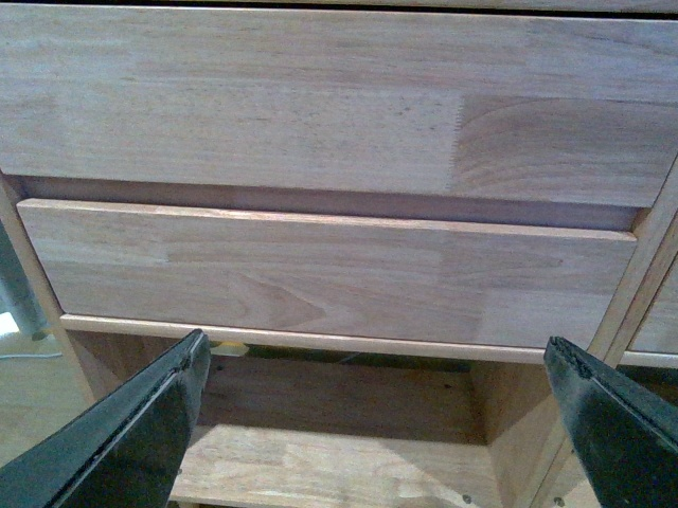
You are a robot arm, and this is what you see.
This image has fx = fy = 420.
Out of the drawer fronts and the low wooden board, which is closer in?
The drawer fronts

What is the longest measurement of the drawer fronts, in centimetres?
Approximately 54.3 cm

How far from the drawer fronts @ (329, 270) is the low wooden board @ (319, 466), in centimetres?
Approximately 43.9 cm

